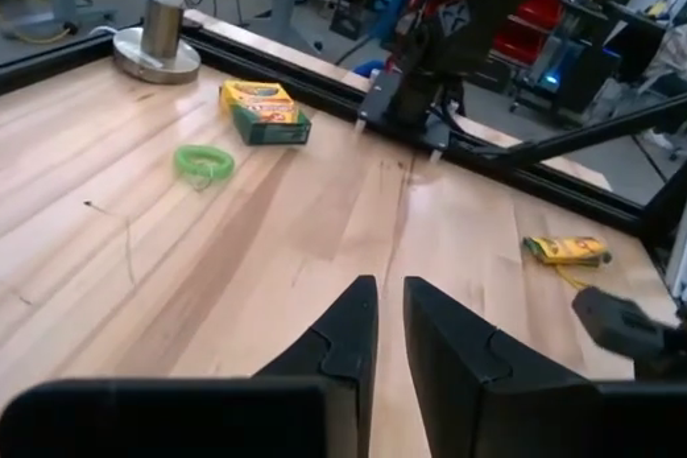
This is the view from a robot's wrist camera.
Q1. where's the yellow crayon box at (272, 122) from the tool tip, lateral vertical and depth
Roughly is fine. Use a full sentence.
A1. I can touch the yellow crayon box at (272, 122) with my fingertips by moving 10cm left, 0cm up and 37cm forward.

